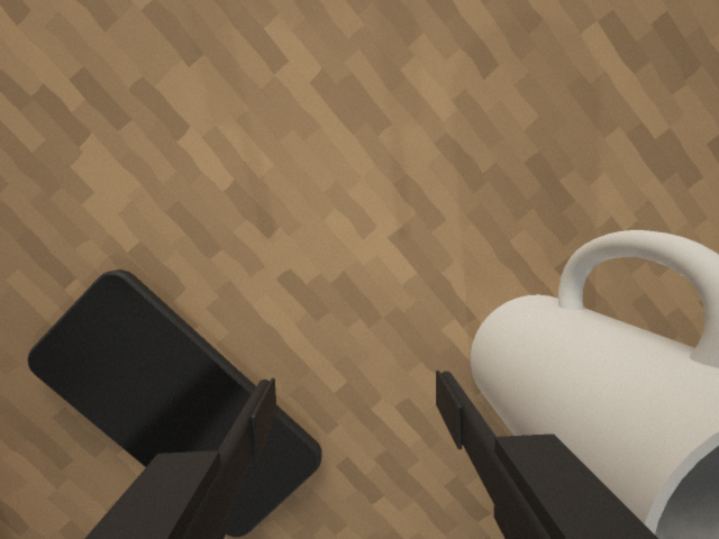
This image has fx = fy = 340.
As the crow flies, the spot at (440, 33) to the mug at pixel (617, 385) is 6.7 inches.
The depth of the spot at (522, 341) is 5.9 inches.
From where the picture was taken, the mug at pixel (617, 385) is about 4.0 inches away.
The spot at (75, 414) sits 7.6 inches from the camera.
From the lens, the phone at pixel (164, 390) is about 7.2 inches away.
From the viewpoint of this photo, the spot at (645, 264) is 7.4 inches away.
